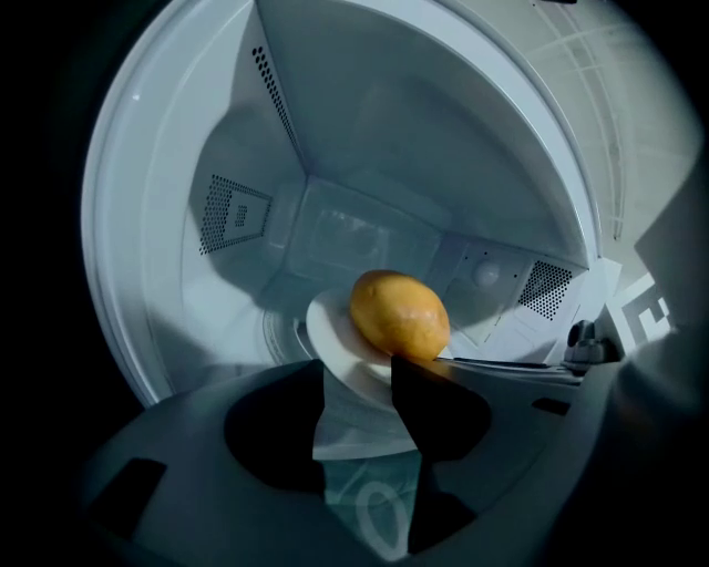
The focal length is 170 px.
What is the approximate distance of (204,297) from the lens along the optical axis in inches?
3.72

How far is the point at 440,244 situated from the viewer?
320 mm

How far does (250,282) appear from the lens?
0.535 feet

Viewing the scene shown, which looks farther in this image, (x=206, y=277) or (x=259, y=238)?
(x=259, y=238)

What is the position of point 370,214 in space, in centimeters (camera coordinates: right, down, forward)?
(2.6, -12.0, 28.6)

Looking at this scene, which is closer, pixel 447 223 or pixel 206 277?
pixel 206 277

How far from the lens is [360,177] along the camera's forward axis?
0.680 ft

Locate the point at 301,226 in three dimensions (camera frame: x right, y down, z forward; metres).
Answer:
(-0.092, -0.093, 0.270)

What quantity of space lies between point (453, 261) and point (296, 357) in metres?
0.29

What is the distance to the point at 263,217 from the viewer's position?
186 mm

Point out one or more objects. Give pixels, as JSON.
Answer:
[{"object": "small white plate", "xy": [334, 338]}]

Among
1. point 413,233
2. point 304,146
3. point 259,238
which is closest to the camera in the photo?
point 304,146

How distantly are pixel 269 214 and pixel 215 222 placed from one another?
0.391 feet

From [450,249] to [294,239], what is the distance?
284 mm

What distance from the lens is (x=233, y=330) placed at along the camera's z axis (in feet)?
0.37

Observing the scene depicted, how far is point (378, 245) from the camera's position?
313mm

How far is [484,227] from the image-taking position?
191 mm
